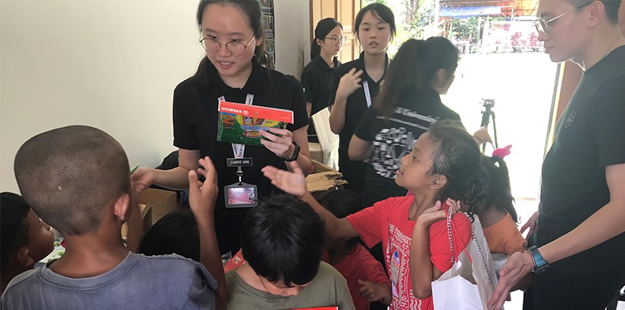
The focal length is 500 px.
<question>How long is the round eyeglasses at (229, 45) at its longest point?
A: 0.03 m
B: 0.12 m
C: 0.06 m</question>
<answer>B</answer>
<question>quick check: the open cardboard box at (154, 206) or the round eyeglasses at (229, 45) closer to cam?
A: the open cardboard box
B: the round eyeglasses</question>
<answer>B</answer>
